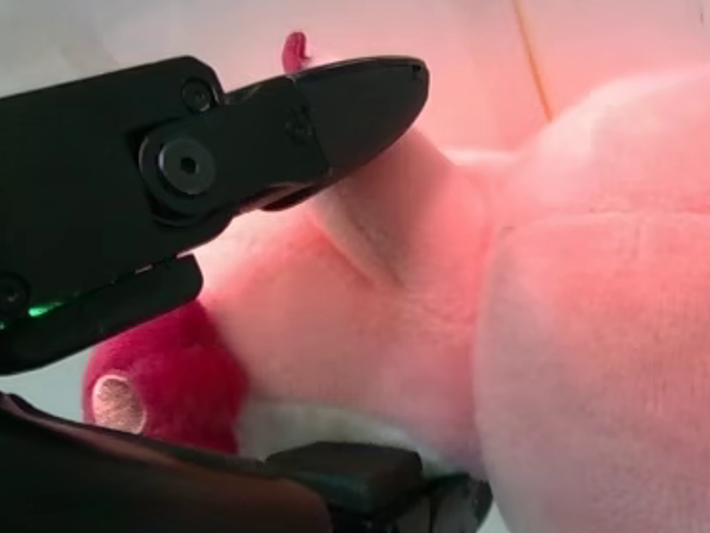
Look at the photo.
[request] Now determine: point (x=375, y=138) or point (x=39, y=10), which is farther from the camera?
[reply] point (x=39, y=10)
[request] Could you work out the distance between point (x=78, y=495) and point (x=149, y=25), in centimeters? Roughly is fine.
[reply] around 14 centimetres
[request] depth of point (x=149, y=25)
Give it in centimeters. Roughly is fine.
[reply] around 17 centimetres
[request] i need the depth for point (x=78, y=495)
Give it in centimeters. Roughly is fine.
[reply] around 6 centimetres
